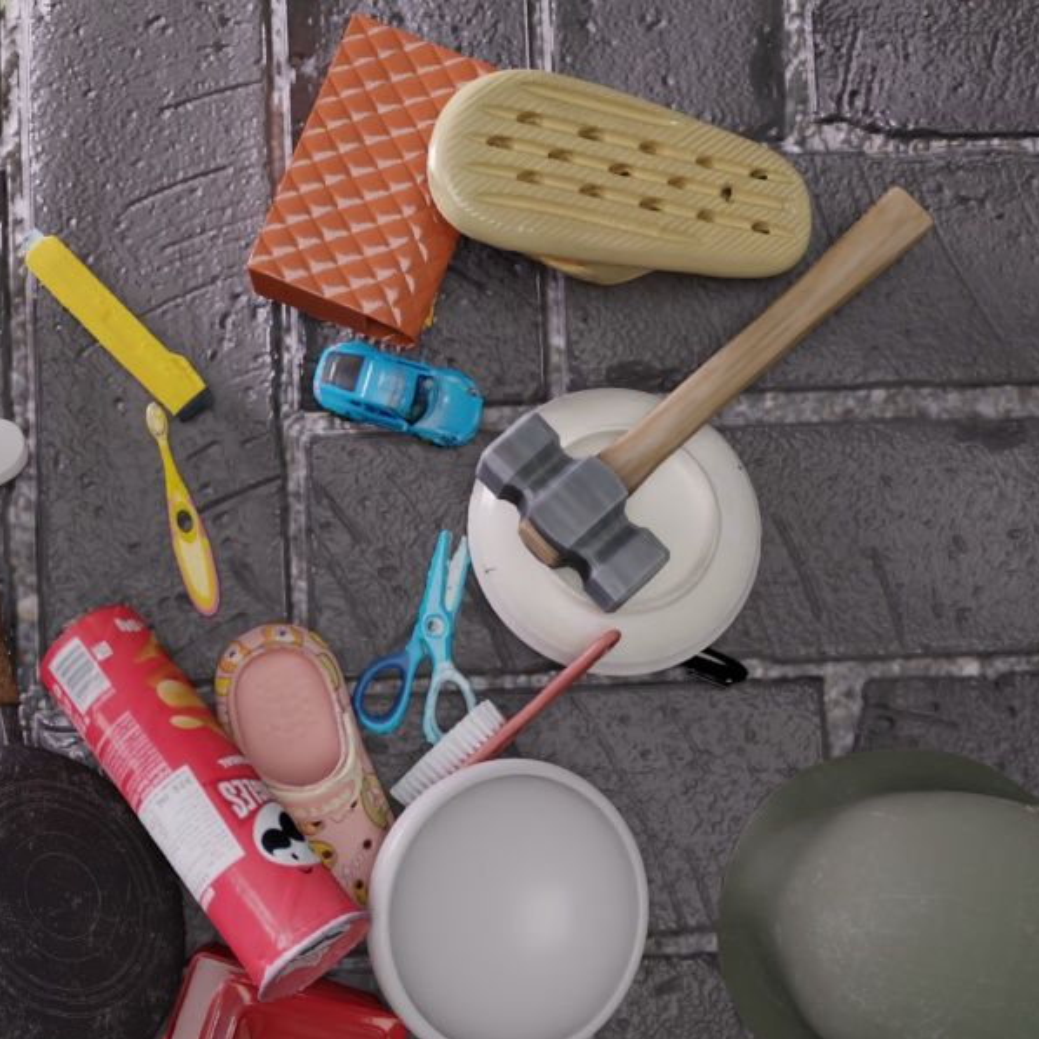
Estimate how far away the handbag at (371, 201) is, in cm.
96.9
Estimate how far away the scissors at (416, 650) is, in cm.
98.0
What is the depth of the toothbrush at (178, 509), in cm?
97.2
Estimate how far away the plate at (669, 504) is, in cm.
97.1
